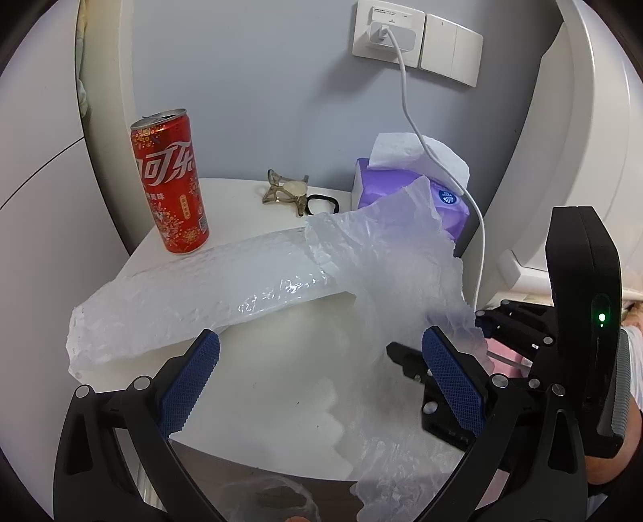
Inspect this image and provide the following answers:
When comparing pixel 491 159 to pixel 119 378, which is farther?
pixel 491 159

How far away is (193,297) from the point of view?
178 millimetres

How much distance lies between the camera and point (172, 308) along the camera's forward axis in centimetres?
16.9

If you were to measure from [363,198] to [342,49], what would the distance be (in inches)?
7.91

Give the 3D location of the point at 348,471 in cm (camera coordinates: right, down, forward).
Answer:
(2.1, 14.0, 12.1)

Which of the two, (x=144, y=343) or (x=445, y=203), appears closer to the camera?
(x=144, y=343)

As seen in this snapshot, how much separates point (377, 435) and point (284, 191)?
0.276 m

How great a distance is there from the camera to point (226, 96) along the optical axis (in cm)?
27.7

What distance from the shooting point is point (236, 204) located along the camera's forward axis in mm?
318

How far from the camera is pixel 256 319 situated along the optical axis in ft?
0.662

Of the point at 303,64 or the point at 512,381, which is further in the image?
the point at 303,64

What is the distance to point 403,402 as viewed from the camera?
0.159 metres

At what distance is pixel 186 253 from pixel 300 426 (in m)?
0.204

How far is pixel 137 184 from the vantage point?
1.117ft

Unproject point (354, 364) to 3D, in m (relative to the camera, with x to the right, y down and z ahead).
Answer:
(0.029, 0.081, 0.182)

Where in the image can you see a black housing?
(583, 321)

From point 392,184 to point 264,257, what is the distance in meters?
0.156

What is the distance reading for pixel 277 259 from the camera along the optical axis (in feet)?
0.694
